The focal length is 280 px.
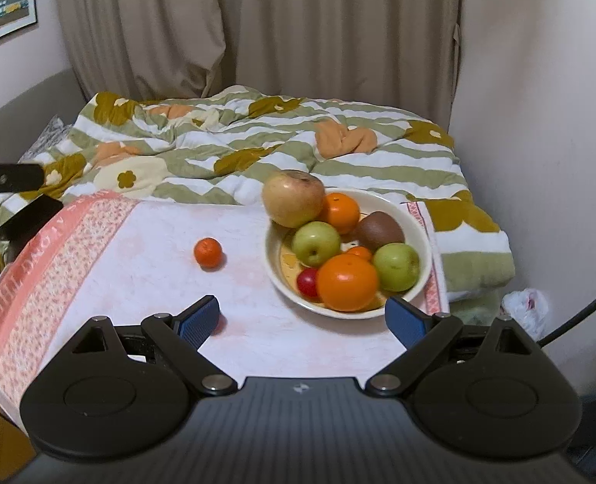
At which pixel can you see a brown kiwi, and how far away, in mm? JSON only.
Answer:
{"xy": [383, 231], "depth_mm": 332}

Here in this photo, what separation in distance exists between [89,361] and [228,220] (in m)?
0.366

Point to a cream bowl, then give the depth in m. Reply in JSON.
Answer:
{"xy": [421, 229], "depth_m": 0.343}

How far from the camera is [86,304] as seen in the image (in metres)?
0.304

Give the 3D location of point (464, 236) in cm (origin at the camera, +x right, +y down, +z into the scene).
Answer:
(32.5, -0.8, 49.5)

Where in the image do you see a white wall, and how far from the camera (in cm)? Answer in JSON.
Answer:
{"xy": [535, 129], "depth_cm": 55.6}

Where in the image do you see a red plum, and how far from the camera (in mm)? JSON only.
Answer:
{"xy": [308, 282], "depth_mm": 300}

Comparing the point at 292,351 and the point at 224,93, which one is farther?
the point at 224,93

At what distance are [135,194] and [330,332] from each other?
0.764 metres

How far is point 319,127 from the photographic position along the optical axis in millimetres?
909

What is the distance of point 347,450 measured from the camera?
0.039m

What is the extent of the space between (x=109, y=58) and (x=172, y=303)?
1675 mm

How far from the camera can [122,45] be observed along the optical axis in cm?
108.4

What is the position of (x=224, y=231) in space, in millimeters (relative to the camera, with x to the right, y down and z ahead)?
(-103, -14, 395)

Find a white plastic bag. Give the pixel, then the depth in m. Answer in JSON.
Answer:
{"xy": [527, 306], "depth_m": 0.552}

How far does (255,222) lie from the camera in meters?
0.407

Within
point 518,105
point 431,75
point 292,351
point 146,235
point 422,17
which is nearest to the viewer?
point 292,351

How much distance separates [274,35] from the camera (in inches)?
45.19

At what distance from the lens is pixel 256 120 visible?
1071mm

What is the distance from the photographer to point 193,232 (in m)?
0.395

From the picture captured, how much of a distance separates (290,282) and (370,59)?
51.42 inches

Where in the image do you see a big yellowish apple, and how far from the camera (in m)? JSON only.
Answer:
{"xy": [294, 198], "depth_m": 0.311}

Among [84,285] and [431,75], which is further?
[431,75]
